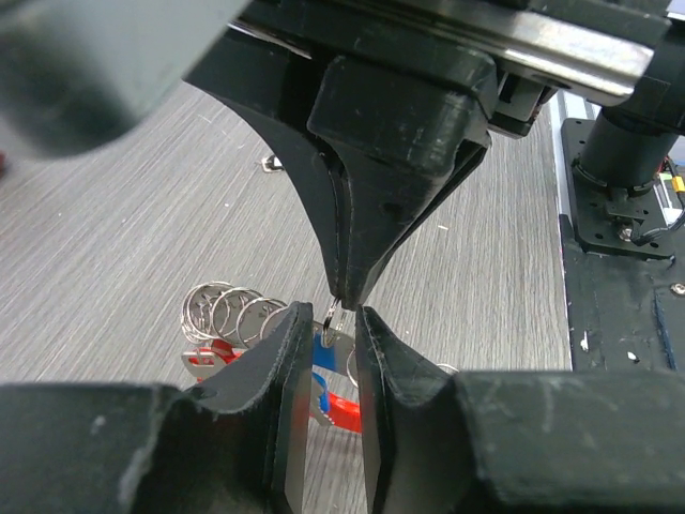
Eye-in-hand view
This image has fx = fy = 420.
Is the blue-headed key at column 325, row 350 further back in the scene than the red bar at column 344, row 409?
No
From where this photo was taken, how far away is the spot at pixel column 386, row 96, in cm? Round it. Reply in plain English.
The camera sees the spot at pixel column 386, row 96 at a depth of 6 cm.
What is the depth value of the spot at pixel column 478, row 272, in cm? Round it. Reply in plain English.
Looking through the camera, the spot at pixel column 478, row 272 is about 32 cm away.
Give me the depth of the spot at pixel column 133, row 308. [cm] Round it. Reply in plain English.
The z-distance from the camera to the spot at pixel column 133, row 308 is 31 cm.
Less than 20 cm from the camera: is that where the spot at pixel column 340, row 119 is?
Yes
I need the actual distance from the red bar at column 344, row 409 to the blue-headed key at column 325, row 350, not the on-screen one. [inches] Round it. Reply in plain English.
In the real scene, the red bar at column 344, row 409 and the blue-headed key at column 325, row 350 are separated by 2 in, point to point.
